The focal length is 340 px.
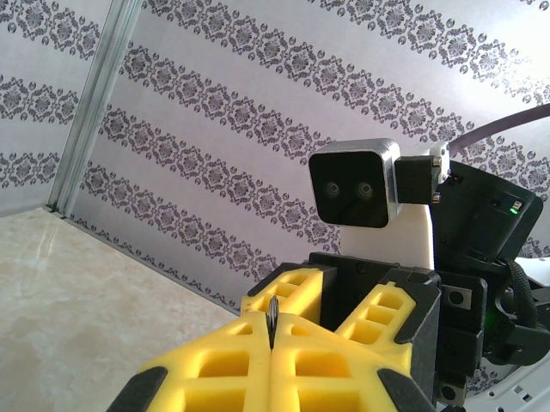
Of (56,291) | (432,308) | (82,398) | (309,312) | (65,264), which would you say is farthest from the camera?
(65,264)

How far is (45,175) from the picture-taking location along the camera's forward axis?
69.7 centimetres

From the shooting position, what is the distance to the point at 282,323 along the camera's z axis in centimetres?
8.4

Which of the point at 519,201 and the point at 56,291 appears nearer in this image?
the point at 519,201

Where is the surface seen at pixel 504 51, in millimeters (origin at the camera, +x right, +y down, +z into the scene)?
(402, -271, 573)

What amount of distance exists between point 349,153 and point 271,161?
0.513 meters

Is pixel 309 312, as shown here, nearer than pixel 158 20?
Yes

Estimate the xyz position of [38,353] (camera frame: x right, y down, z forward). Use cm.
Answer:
(-27.0, 16.9, 39.1)

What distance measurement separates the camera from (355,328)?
12.3 centimetres

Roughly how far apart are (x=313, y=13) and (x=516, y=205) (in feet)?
1.803

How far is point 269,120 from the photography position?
660 mm

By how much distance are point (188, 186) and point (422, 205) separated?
60.4 centimetres

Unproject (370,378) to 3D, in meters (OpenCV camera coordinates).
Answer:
(0.018, 0.031, 0.061)

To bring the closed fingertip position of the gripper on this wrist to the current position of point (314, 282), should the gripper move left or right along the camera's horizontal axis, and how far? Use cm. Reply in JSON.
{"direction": "right", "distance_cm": 2.0}

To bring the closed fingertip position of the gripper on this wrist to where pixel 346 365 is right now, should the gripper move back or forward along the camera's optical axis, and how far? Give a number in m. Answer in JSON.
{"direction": "back", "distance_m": 0.025}

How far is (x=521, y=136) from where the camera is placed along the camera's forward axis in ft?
1.945

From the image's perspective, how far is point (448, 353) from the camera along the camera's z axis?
0.509 feet

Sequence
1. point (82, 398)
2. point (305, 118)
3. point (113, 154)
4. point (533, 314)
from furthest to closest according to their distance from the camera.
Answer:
point (113, 154), point (305, 118), point (82, 398), point (533, 314)

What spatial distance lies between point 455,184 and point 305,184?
18.13 inches

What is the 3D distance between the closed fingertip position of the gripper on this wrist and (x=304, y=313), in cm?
6.0

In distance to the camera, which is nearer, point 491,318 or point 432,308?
point 432,308

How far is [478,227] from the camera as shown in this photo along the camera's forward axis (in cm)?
20.5

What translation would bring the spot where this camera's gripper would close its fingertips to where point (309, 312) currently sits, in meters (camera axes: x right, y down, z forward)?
(0.018, 0.014, 0.062)

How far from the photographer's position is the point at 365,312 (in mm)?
131

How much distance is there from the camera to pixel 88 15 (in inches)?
23.98

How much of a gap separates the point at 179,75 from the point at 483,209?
62.4 cm

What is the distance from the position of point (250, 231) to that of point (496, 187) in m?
0.540
